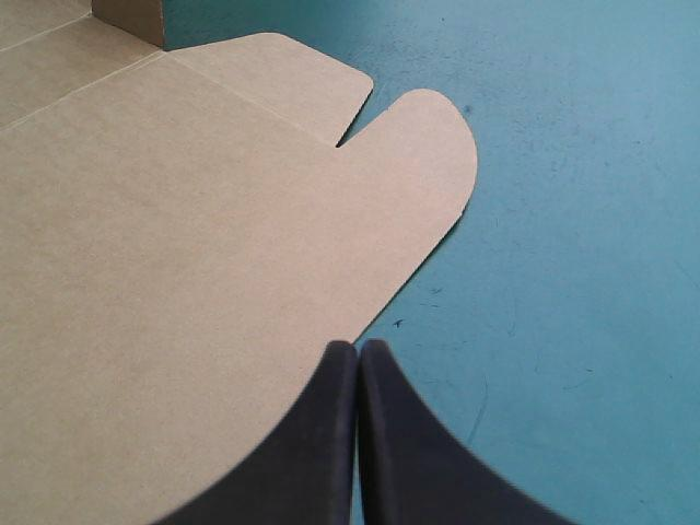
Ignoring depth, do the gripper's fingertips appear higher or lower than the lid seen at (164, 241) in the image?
In the image, the gripper's fingertips appear lower than the lid seen at (164, 241).
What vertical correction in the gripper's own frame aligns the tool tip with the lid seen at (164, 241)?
Go 4.2 cm down.
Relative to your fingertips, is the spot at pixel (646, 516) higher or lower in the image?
In the image, the spot at pixel (646, 516) appears lower than the fingertips.
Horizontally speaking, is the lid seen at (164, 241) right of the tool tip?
No.
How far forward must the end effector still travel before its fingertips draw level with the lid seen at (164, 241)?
19.4 cm more.
